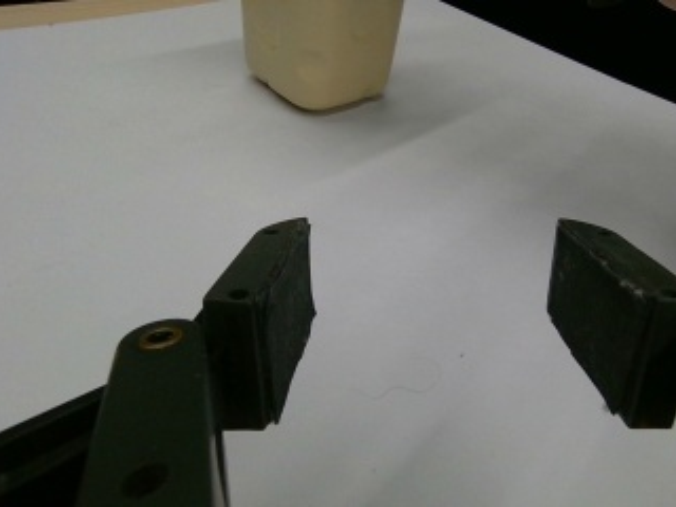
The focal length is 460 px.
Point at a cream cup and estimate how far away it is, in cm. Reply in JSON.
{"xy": [324, 49], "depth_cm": 27.1}
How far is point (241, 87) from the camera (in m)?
0.308
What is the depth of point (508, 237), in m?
0.249
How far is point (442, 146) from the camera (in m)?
0.303
